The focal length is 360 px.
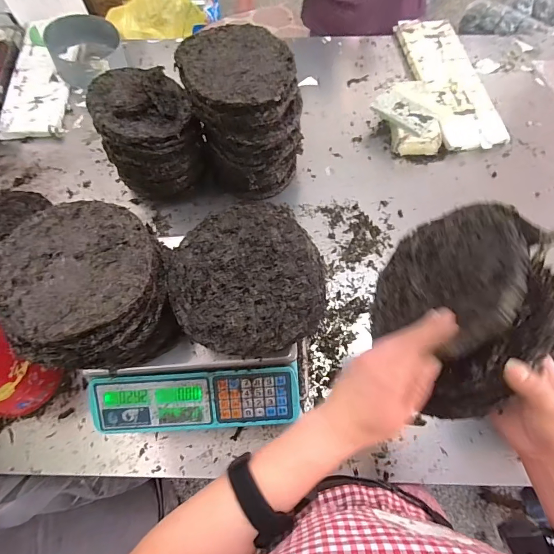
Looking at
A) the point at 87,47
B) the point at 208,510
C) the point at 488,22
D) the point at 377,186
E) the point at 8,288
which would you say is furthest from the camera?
the point at 488,22

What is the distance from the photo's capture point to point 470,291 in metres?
0.336

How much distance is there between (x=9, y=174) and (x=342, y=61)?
0.930 m

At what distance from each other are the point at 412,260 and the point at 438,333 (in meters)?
0.139

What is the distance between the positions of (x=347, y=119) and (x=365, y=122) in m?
0.047

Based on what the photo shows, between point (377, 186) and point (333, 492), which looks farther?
point (377, 186)

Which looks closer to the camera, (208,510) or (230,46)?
(208,510)

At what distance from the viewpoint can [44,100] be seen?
0.924 meters

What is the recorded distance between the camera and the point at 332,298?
73.8cm

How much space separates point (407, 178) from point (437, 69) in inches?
13.73

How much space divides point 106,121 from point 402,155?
2.163ft

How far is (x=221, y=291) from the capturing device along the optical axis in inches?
18.15

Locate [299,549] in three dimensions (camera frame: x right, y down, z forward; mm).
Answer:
(14, 174, 227)

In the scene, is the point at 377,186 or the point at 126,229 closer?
the point at 126,229

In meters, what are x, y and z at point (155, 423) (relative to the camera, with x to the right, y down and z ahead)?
(-0.192, 0.230, 0.559)

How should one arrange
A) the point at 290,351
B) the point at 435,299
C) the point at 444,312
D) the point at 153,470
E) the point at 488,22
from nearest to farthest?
the point at 444,312 < the point at 435,299 < the point at 290,351 < the point at 153,470 < the point at 488,22

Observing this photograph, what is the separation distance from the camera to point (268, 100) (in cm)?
60.3

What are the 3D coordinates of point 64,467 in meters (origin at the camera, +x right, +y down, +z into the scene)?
(-0.369, 0.331, 0.616)

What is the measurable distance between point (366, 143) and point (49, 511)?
3.493 feet

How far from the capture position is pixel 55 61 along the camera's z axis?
931mm

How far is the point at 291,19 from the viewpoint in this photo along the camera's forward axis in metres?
1.244

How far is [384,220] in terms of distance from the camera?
809 mm

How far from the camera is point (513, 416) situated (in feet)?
1.095
